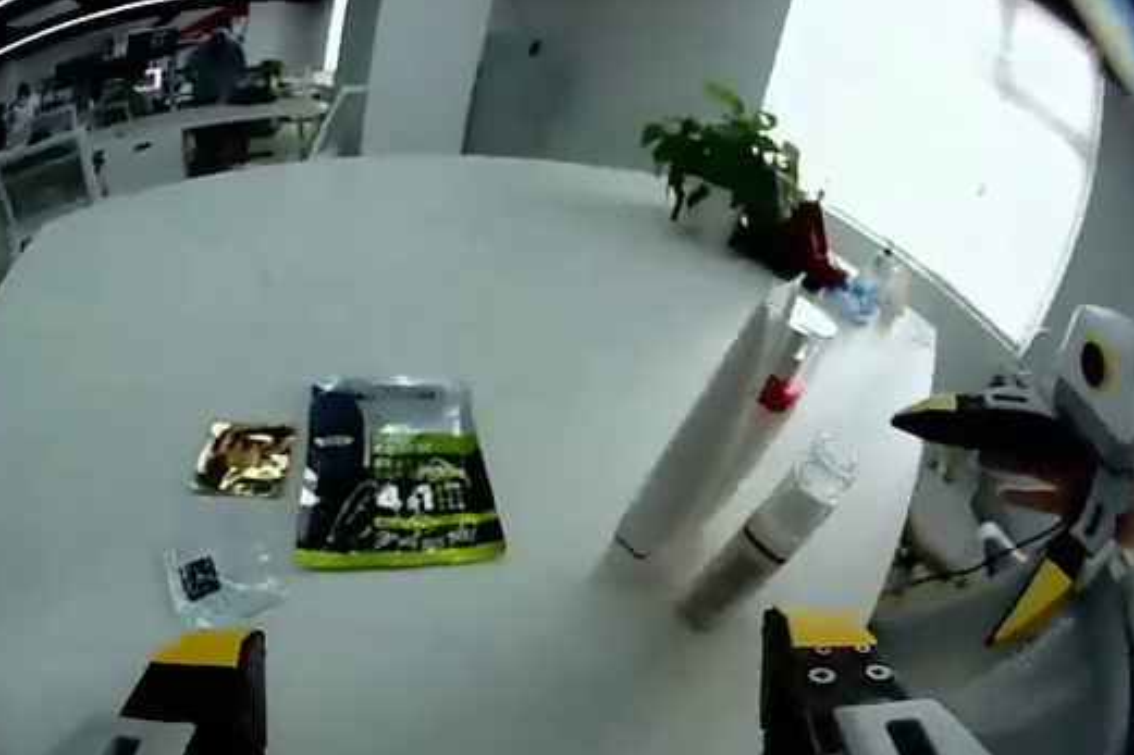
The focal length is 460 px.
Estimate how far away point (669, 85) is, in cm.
205.6
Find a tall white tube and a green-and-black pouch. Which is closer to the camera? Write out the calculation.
Tall white tube: at (701, 431), depth ~ 17.3 cm
Green-and-black pouch: at (390, 475), depth ~ 27.8 cm
Depths: 17.3 < 27.8
Closer: tall white tube
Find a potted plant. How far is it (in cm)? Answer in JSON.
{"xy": [734, 170], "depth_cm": 73.7}
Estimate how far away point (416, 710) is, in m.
0.178
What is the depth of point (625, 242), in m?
0.728
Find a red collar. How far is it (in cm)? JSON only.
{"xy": [778, 392], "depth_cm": 20.0}
